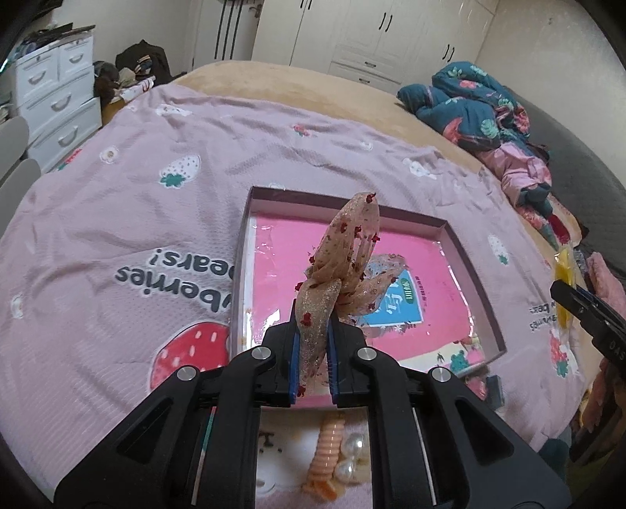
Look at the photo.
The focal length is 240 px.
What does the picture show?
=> A black gripper holds a sheer bow with red spots over a shallow box with a pink inside, on a bed covered with a strawberry-patterned sheet.
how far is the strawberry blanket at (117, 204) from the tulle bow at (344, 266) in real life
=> 28.7 centimeters
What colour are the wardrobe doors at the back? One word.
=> White
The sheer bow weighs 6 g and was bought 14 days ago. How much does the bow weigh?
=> 6 g
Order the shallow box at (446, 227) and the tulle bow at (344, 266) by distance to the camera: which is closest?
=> the tulle bow
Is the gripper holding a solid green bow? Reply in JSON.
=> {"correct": false, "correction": "The bow is sheer beige with small red spots, not solid green."}
